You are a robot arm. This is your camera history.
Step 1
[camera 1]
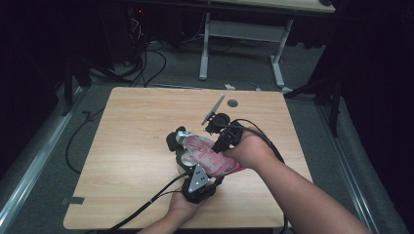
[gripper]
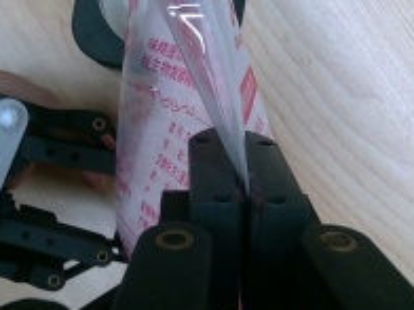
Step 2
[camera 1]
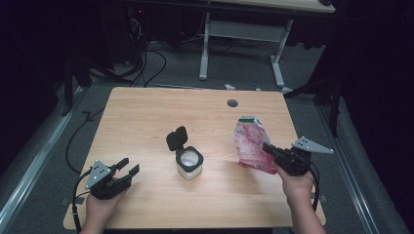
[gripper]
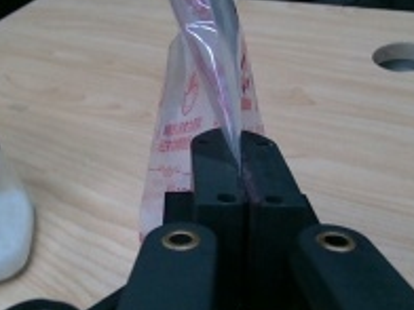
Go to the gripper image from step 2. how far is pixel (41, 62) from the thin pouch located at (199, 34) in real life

0.471 meters

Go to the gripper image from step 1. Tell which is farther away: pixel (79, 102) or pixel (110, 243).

pixel (79, 102)

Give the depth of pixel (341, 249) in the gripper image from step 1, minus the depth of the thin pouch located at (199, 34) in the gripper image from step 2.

-0.035 meters

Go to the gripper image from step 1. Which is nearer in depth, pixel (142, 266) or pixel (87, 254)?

pixel (142, 266)

